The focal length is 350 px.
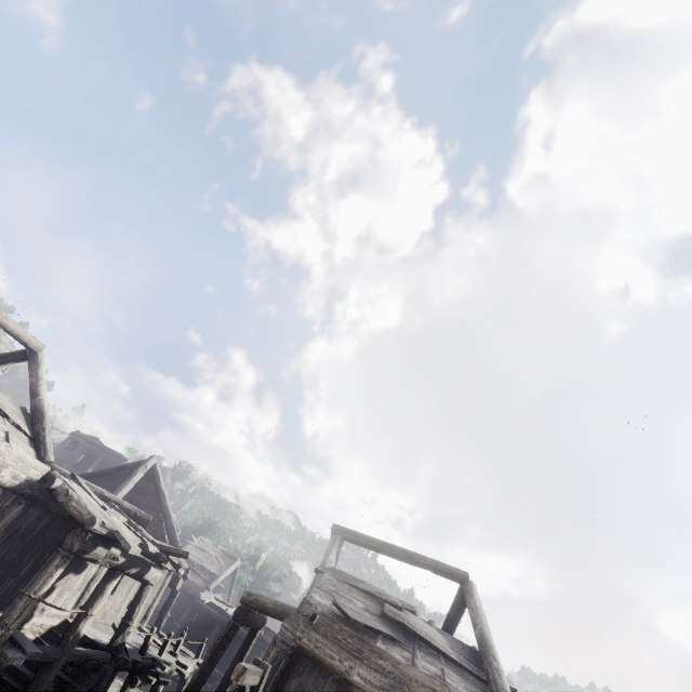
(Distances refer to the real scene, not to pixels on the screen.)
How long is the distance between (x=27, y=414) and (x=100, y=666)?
25.4ft

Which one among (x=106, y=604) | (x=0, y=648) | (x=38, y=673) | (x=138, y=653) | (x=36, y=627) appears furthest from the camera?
(x=106, y=604)

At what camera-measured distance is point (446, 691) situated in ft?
23.5

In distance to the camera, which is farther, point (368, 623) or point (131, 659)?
point (131, 659)

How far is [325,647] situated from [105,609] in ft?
35.0

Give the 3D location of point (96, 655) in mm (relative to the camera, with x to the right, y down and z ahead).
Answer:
(-7141, 8876, 9914)

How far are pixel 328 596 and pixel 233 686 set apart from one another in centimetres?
1972

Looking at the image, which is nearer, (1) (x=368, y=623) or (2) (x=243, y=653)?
(1) (x=368, y=623)

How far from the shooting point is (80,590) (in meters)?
11.6

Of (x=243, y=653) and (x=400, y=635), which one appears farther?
(x=243, y=653)

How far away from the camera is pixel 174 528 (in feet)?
55.6

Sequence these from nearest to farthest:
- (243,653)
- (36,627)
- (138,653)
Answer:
1. (36,627)
2. (138,653)
3. (243,653)

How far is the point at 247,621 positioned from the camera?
38.0 feet

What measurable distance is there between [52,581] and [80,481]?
3.35m

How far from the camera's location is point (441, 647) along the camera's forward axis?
330 inches

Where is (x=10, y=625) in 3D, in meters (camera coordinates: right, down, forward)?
(-7.21, 6.00, 7.43)

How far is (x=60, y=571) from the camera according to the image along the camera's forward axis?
27.0 ft

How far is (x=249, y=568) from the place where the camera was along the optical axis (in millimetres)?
37594

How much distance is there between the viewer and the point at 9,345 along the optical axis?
25.2 m

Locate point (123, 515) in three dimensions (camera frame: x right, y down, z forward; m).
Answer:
(-7.38, 5.62, 11.48)

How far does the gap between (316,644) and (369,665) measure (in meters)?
1.19

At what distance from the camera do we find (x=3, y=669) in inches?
374

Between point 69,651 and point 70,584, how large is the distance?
2902mm
